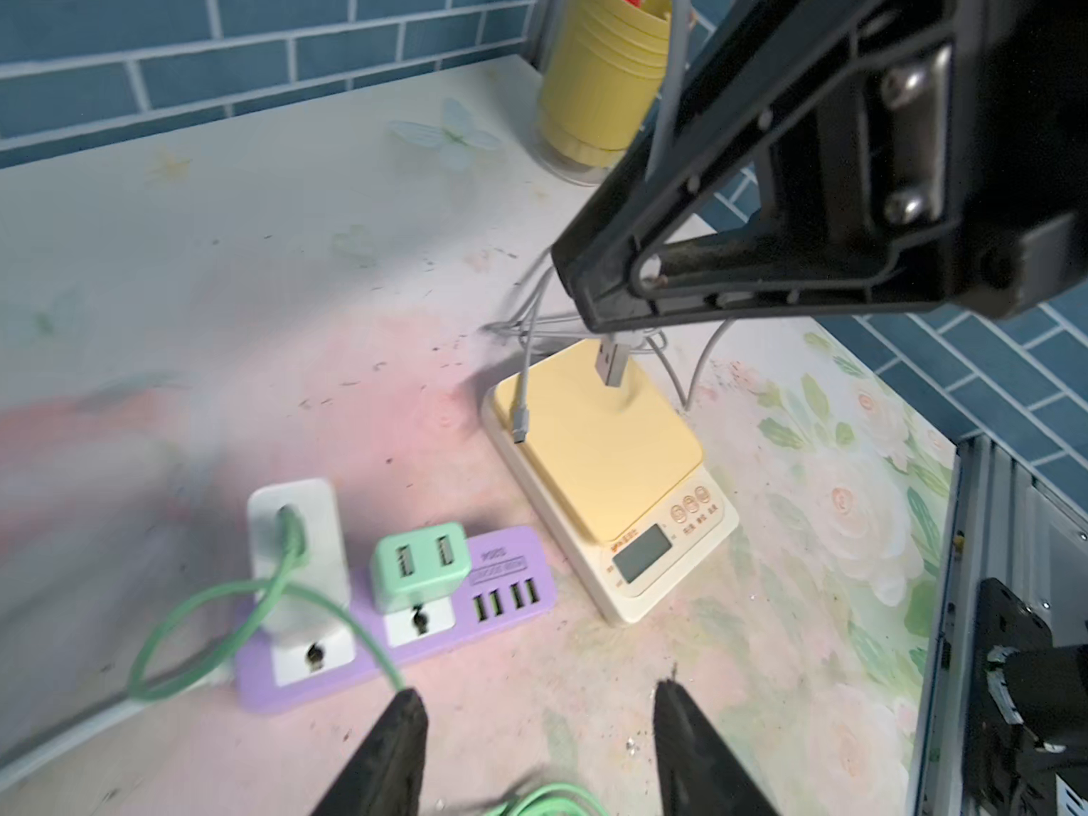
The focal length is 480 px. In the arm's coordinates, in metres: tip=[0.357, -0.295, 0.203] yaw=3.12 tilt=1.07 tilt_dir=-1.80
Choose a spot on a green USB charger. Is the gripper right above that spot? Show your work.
Green USB charger: at (419, 568)
Where the gripper would land: (412, 724)
Offset right in the picture ~ -0.013 m
Offset up in the picture ~ 0.052 m
Picture right, in the arm's axes = (cos(yaw), sin(yaw)) = (cos(3.12), sin(3.12)) = (-1.000, 0.022)
Picture up, in the arm's axes = (-sin(yaw), cos(yaw)) = (-0.022, -1.000)
Move = offset right * picture right + offset up * picture up = -0.013 * (-1.000, 0.022) + 0.052 * (-0.022, -1.000) = (0.012, -0.052) m
Target = tip + move = (0.357, -0.295) + (0.012, -0.052) = (0.369, -0.347) m
Length of the move = sqrt(0.012**2 + (-0.052)**2) = 0.053 m
Lined up (within 0.02 m)? 0.053 >= 0.02, so no
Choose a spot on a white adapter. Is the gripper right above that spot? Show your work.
White adapter: at (295, 624)
Where the gripper would land: (412, 724)
Offset right in the picture ~ -0.058 m
Offset up in the picture ~ 0.029 m
Picture right, in the arm's axes = (cos(yaw), sin(yaw)) = (cos(3.12), sin(3.12)) = (-1.000, 0.022)
Picture up, in the arm's axes = (-sin(yaw), cos(yaw)) = (-0.022, -1.000)
Move = offset right * picture right + offset up * picture up = -0.058 * (-1.000, 0.022) + 0.029 * (-0.022, -1.000) = (0.057, -0.030) m
Target = tip + move = (0.357, -0.295) + (0.057, -0.030) = (0.414, -0.325) m
Length of the move = sqrt(0.057**2 + (-0.030)**2) = 0.064 m
Lined up (within 0.02 m)? 0.064 >= 0.02, so no
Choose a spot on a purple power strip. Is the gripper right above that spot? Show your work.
Purple power strip: at (508, 556)
Where the gripper would land: (412, 724)
Offset right in the picture ~ 0.039 m
Offset up in the picture ~ 0.075 m
Picture right, in the arm's axes = (cos(yaw), sin(yaw)) = (cos(3.12), sin(3.12)) = (-1.000, 0.022)
Picture up, in the arm's axes = (-sin(yaw), cos(yaw)) = (-0.022, -1.000)
Move = offset right * picture right + offset up * picture up = 0.039 * (-1.000, 0.022) + 0.075 * (-0.022, -1.000) = (-0.041, -0.074) m
Target = tip + move = (0.357, -0.295) + (-0.041, -0.074) = (0.316, -0.369) m
Length of the move = sqrt((-0.041)**2 + (-0.074)**2) = 0.085 m
Lined up (within 0.02 m)? 0.085 >= 0.02, so no
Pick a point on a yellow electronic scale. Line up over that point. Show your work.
Yellow electronic scale: at (608, 464)
Where the gripper would land: (412, 724)
Offset right in the picture ~ 0.105 m
Offset up in the picture ~ 0.137 m
Picture right, in the arm's axes = (cos(yaw), sin(yaw)) = (cos(3.12), sin(3.12)) = (-1.000, 0.022)
Picture up, in the arm's axes = (-sin(yaw), cos(yaw)) = (-0.022, -1.000)
Move = offset right * picture right + offset up * picture up = 0.105 * (-1.000, 0.022) + 0.137 * (-0.022, -1.000) = (-0.108, -0.135) m
Target = tip + move = (0.357, -0.295) + (-0.108, -0.135) = (0.249, -0.430) m
Length of the move = sqrt((-0.108)**2 + (-0.135)**2) = 0.173 m
Lined up before the move (within 0.02 m)? 0.173 >= 0.02, so no
